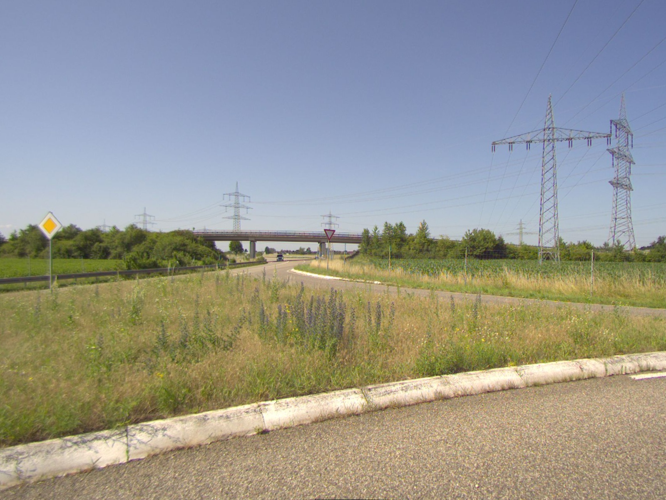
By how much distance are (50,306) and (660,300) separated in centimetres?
1711

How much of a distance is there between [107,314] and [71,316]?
72cm

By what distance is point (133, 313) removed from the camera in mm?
7231

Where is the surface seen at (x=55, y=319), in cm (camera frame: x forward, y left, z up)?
(746, 488, -118)

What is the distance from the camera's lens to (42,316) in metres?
8.21

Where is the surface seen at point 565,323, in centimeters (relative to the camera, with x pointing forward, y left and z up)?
(588, -344, -104)

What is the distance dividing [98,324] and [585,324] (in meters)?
7.85

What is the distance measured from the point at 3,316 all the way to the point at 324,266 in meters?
23.0

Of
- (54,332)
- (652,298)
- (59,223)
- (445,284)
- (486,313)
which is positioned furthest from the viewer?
(445,284)

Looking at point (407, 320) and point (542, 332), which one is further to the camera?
point (407, 320)

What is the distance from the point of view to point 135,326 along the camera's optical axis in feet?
23.0

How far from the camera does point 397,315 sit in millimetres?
8074

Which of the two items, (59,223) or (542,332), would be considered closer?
(542,332)

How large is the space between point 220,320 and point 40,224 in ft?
27.2

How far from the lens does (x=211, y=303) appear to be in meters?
9.22

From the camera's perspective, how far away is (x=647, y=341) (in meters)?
5.83

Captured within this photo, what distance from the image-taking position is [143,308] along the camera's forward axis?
8910 millimetres

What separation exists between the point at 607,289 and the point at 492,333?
1211 centimetres

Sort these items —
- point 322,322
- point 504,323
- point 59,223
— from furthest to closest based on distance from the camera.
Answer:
point 59,223
point 504,323
point 322,322

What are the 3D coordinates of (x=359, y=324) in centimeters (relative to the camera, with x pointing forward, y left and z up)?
(708, -46, -125)

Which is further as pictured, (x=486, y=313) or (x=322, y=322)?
(x=486, y=313)

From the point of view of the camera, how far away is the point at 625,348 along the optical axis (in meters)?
5.67

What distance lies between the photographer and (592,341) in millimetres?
5671
